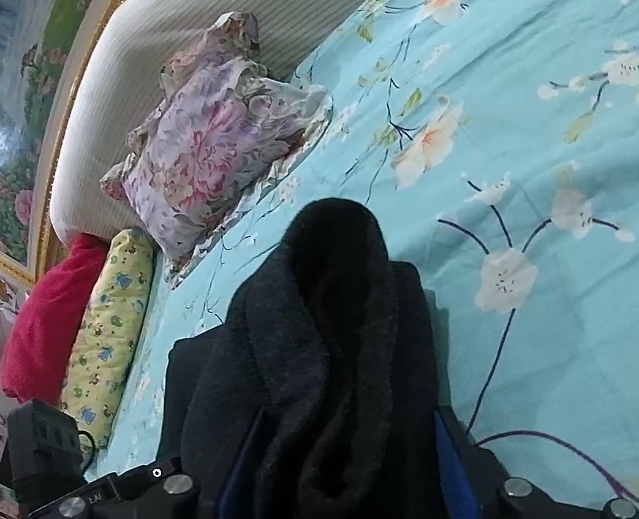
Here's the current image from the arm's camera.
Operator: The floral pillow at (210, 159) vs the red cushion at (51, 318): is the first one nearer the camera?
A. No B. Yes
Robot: B
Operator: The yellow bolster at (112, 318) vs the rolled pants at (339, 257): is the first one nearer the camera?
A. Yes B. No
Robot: B
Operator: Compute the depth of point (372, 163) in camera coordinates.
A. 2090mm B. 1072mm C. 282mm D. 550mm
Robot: C
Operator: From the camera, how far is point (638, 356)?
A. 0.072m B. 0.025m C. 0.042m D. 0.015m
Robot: A
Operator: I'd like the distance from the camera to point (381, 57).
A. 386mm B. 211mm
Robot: A
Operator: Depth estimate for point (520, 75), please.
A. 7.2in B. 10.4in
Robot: A
